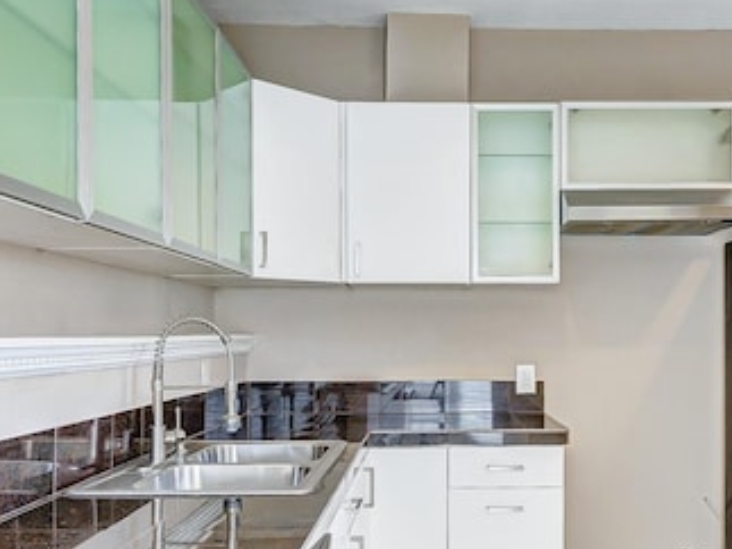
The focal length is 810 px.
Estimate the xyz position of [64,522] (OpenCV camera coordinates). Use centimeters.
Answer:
(-62, 52, 171)

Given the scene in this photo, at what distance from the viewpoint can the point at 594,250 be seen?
11.5 ft

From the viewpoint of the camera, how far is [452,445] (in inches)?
114

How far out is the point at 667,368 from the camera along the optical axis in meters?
3.43

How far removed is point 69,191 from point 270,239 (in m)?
1.50

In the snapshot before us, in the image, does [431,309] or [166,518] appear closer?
[166,518]

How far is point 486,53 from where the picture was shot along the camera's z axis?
11.8 ft

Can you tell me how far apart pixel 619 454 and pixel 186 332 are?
1.90 m

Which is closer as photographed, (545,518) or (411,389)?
(545,518)

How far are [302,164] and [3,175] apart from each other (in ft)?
6.19

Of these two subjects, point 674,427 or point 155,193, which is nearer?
point 155,193

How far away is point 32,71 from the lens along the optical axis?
4.48ft

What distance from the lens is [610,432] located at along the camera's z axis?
344 centimetres

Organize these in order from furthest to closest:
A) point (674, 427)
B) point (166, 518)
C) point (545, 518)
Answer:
point (674, 427) → point (545, 518) → point (166, 518)

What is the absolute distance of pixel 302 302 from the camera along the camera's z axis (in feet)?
11.7

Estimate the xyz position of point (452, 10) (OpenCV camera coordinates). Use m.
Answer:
(0.37, -1.08, 3.42)

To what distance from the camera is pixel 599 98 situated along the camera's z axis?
139 inches

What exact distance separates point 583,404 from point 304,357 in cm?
124

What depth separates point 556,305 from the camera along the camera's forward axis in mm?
3493

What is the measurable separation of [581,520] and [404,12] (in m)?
2.29

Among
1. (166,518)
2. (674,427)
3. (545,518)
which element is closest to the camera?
(166,518)

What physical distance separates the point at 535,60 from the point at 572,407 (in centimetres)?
153

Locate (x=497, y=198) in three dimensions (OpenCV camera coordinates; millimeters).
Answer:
(534, -301, 3248)
